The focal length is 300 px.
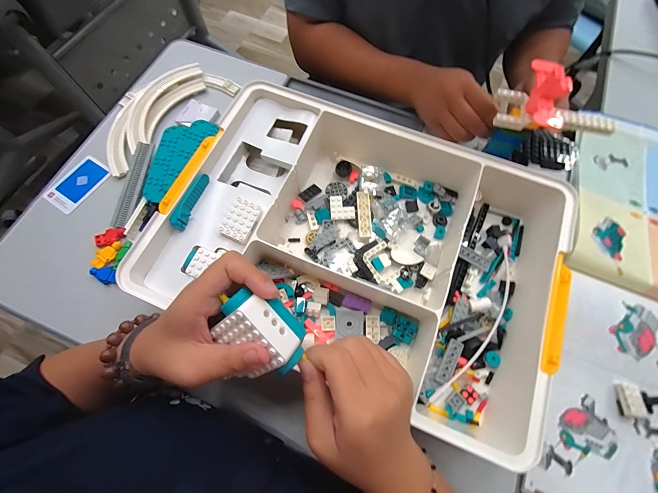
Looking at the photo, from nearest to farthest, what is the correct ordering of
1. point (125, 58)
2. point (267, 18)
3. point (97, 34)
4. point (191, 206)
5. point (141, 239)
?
point (141, 239) → point (191, 206) → point (97, 34) → point (125, 58) → point (267, 18)

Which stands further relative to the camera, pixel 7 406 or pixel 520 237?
pixel 520 237

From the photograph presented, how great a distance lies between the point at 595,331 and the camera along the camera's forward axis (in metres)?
0.347

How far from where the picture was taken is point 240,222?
323 millimetres

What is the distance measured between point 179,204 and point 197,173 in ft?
0.139

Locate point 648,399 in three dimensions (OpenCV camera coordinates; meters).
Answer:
(0.345, 0.165, 0.318)

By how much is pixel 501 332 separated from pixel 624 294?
175 millimetres

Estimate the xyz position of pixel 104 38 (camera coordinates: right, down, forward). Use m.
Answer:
(-0.700, -0.650, 0.920)

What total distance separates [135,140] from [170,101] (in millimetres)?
88

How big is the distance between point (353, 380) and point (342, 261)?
0.632 ft

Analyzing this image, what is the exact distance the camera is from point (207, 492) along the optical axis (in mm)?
192

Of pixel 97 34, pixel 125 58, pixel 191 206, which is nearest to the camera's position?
pixel 191 206

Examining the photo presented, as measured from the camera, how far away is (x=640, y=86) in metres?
0.529

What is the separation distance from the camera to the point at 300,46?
534 millimetres

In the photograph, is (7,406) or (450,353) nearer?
(7,406)

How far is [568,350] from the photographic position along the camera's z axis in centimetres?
34.9

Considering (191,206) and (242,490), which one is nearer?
(242,490)

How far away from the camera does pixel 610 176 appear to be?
434 mm

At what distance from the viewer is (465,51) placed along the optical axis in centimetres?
47.0

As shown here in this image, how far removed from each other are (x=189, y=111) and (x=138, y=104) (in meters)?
0.074

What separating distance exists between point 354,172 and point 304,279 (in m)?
0.165

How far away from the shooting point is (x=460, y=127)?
1.317 ft

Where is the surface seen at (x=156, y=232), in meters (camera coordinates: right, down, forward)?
(-0.184, -0.015, 0.315)
